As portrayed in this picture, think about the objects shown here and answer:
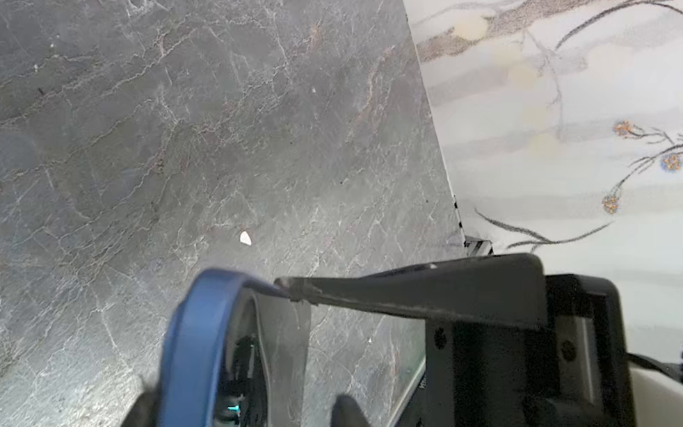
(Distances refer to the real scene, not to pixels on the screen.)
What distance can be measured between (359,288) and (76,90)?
0.192m

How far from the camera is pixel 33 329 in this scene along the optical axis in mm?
212

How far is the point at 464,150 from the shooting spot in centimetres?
78.8

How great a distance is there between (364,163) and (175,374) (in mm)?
438

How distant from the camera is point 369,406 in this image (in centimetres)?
47.5

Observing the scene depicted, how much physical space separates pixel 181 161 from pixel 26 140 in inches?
4.00

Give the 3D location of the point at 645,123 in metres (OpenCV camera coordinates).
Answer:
(0.377, -0.114, 0.676)

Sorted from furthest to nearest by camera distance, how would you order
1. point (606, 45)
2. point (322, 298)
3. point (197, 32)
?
point (606, 45)
point (197, 32)
point (322, 298)

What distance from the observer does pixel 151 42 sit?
0.918ft

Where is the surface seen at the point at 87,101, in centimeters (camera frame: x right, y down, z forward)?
(-14.5, -5.9, 24.0)

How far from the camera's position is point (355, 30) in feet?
1.707

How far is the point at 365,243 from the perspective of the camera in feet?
1.627

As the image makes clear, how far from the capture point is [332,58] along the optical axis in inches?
18.68

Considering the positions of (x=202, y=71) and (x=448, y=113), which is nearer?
(x=202, y=71)

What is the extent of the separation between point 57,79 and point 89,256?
9.3 cm

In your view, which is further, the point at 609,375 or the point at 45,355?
the point at 45,355

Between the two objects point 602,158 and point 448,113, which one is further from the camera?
point 448,113

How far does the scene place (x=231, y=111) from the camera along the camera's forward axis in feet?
1.122

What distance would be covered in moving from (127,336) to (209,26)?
0.686ft

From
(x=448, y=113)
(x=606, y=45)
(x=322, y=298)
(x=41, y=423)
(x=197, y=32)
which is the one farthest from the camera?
(x=448, y=113)

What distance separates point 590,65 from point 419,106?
0.742ft

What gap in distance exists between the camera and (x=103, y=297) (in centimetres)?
24.5

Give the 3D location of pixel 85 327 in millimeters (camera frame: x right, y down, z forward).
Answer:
(-136, 58, 236)
